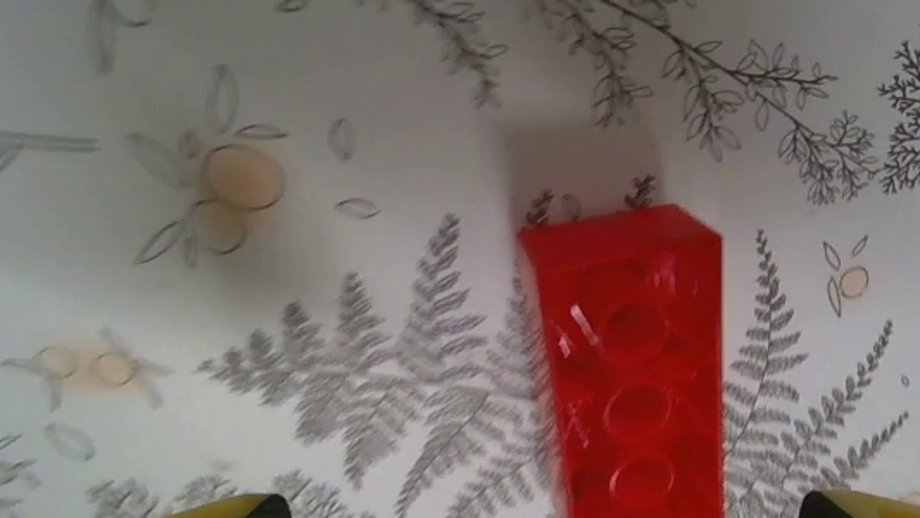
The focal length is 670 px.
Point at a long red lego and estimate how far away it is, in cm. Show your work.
Location: (627, 284)
Edges: (549, 396), (721, 369)
Apparent span = sqrt((721 - 549)^2 + (396 - 369)^2) = 174 px
Real span: about 3.1 cm
Depth = focal length * real span / apparent span = 670 * 3.1 / 174 = 11.9 cm
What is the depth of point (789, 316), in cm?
14.7
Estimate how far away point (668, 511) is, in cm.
12.9
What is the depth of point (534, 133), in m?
0.121
